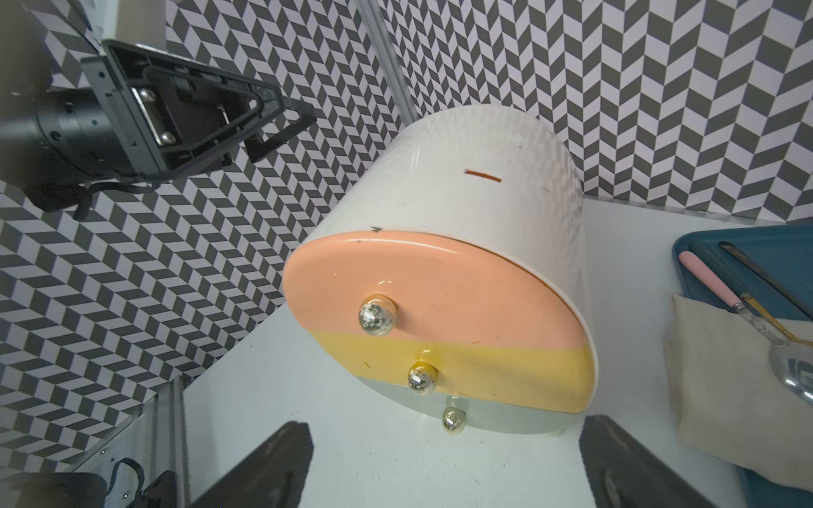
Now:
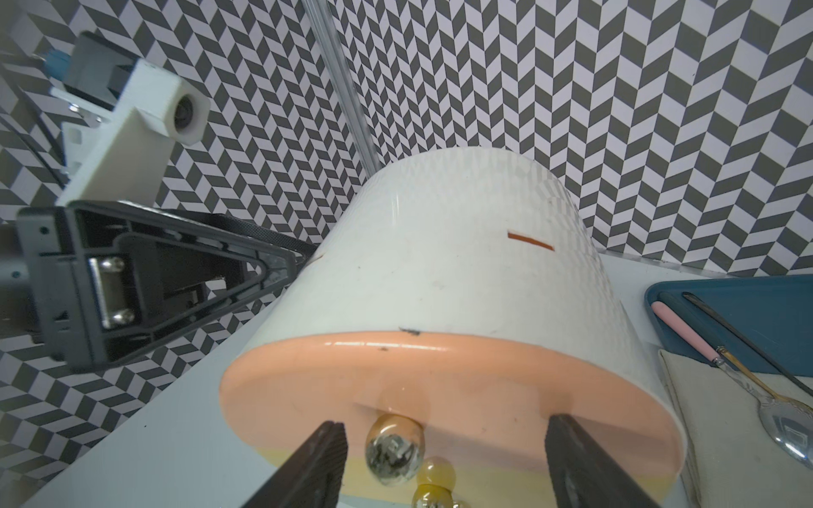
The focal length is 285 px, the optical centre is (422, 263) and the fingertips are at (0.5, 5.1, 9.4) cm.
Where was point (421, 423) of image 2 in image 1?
[395, 302]
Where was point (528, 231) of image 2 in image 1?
[484, 168]
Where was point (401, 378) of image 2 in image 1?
[374, 265]
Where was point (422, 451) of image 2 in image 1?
[397, 322]
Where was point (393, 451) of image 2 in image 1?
[372, 313]
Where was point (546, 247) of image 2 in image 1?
[494, 179]
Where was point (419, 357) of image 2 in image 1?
[379, 247]
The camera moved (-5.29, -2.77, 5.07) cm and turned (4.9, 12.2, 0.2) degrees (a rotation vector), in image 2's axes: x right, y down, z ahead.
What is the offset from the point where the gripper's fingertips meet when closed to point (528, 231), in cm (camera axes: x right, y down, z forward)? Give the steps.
In image 1: (484, 168)
Lens distortion: small
With the camera's turn undone = (484, 168) rotated by (-4.9, -12.2, -0.2) degrees = (421, 196)
Disparity in x = 421 − 528 = -107 px
Pixels from centre = 421 − 422 = -1 px
Depth = (focal length × move right − pixels from centre × move ahead) / disparity = (285 × (-5.29) − (-1) × 5.07) / (-107) = (-1507.65 − (-5.07)) / (-107) = -1502.58 / (-107) = 14.0 cm
Right of the camera = (x − centre x) × depth / focal length = (528 − 422) × 14.0 / 285 = 5.2 cm
Down from the camera = (y − centre y) × depth / focal length = (231 − 263) × 14.0 / 285 = -1.6 cm
From the fingertips = (right, down, depth) − fingertips = (5.2, -1.6, 14.0) − (0.5, 5.1, 9.4) = (4.7, -6.7, 4.6) cm
Between the fingers? no
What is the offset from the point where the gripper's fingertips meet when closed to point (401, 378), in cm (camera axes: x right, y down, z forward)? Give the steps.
In image 1: (374, 265)
Lens distortion: small, but non-square pixels can throw off triangulation
Depth by eye ≈ 9.0 cm
Right of the camera ≈ -0.7 cm
Down from the camera ≈ 3.4 cm
From the fingertips = (right, down, depth) − fingertips = (-0.7, 3.4, 9.0) − (0.5, 5.1, 9.4) = (-1.2, -1.7, -0.4) cm
Between the fingers? maybe
